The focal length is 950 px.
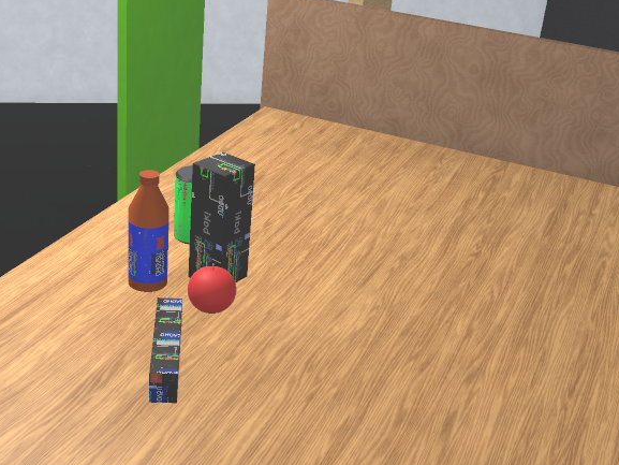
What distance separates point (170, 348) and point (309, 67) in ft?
3.600

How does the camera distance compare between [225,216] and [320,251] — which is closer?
[225,216]

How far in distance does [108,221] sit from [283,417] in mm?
605

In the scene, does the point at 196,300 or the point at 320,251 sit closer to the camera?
the point at 196,300

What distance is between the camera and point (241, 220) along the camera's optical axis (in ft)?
4.823

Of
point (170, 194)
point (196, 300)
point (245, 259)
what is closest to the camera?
point (196, 300)

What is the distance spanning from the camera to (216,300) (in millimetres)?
1391

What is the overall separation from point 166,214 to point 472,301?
509 mm

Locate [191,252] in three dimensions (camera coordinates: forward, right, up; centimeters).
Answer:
(149.5, -18.7, -3.2)

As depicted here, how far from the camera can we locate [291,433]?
1195 mm

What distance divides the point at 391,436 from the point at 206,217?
0.453 m

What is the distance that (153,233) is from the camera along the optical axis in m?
1.423

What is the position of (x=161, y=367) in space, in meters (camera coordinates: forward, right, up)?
(1.212, -0.190, -0.174)

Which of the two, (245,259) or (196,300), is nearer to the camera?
(196,300)

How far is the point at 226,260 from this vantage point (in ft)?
4.833

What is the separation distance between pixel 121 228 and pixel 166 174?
0.250 meters

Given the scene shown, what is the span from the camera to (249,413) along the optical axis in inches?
48.08

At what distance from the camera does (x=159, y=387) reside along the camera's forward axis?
1.212 m

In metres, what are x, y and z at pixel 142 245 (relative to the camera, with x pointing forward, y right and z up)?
(1.429, -0.253, -0.019)

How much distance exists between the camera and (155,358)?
1230 mm

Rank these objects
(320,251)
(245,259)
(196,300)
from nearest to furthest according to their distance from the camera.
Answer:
(196,300), (245,259), (320,251)

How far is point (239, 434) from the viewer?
46.58 inches

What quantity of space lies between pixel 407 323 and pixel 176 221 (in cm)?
43.5
